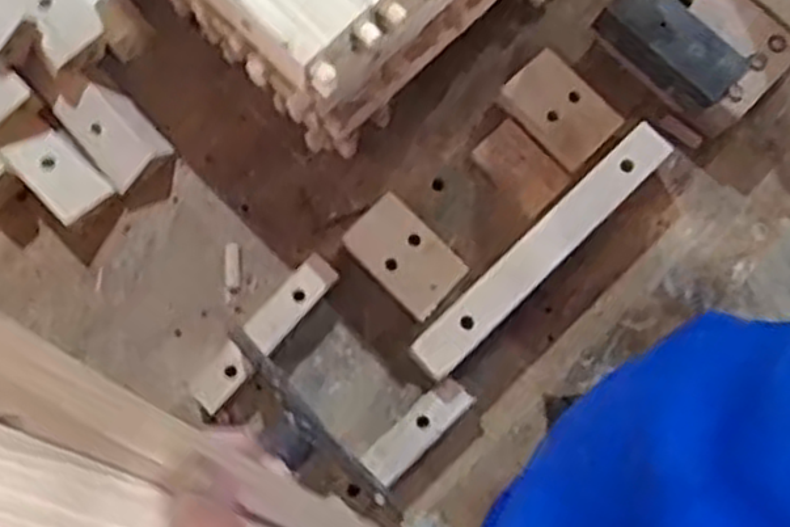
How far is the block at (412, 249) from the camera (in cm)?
64.1
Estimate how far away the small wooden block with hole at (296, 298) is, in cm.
63.7
